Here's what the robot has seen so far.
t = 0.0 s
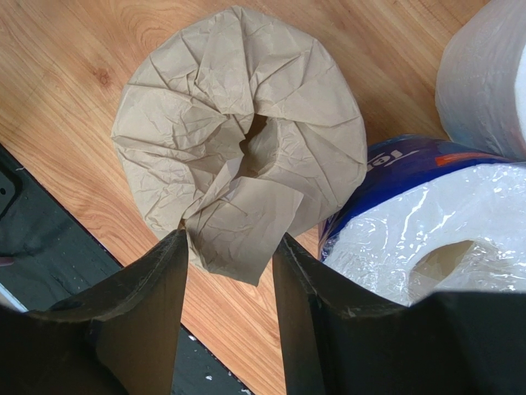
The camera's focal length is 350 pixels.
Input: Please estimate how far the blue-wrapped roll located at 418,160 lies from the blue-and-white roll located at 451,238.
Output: 1.5 inches.
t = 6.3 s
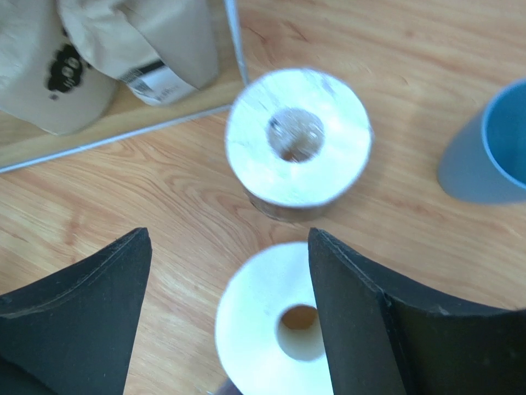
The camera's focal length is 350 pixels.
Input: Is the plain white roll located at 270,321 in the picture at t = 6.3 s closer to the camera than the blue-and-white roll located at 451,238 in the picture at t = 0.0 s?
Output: No.
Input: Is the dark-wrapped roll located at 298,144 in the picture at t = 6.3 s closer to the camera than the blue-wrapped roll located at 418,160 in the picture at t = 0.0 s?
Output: No.
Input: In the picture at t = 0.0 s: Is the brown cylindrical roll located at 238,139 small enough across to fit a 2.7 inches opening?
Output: No.
